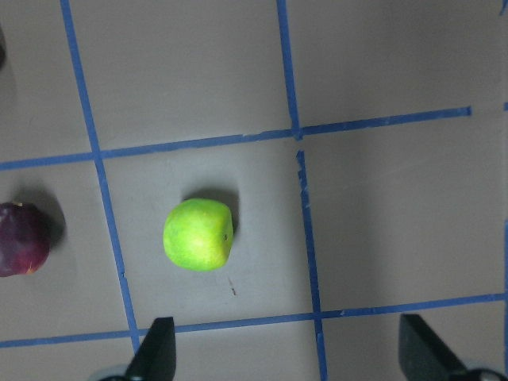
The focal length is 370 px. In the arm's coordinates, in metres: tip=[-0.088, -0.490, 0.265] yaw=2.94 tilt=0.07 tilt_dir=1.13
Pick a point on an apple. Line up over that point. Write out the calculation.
Apple: at (198, 226)
Spot straight below the gripper: (271, 197)
Offset right in the picture ~ -0.077 m
Offset up in the picture ~ -0.016 m
Picture right, in the arm's axes = (cos(yaw), sin(yaw)) = (cos(2.94), sin(2.94)) = (-0.980, 0.200)
Picture up, in the arm's axes = (-sin(yaw), cos(yaw)) = (-0.200, -0.980)
Move = offset right * picture right + offset up * picture up = -0.077 * (-0.980, 0.200) + (-0.016) * (-0.200, -0.980) = (0.079, 0.000) m
Target = tip + move = (-0.088, -0.490) + (0.079, 0.000) = (-0.009, -0.490) m
Length of the move = sqrt(0.079**2 + 0.000**2) = 0.079 m
Lined up to begin with (within 0.02 m)? 0.079 >= 0.02, so no
